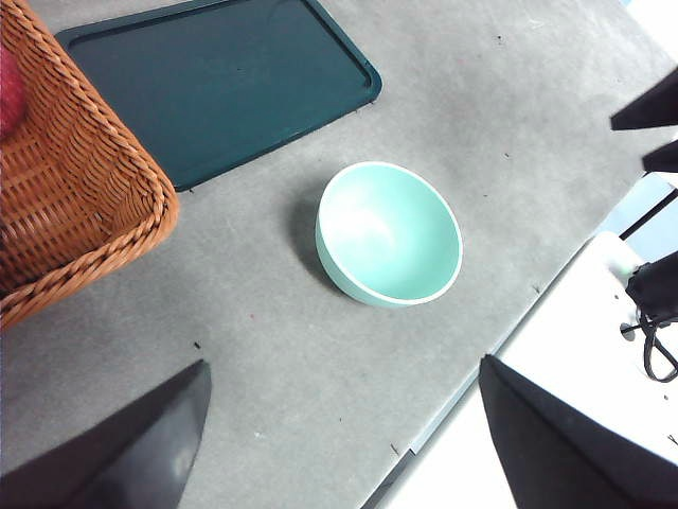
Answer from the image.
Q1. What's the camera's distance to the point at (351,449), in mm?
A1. 339

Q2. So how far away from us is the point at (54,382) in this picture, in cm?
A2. 28.9

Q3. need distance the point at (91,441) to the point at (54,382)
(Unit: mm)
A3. 247

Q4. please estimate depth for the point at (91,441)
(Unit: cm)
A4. 8.3

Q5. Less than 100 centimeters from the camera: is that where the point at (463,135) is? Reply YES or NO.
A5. YES

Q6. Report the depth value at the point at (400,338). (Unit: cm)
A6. 39.3

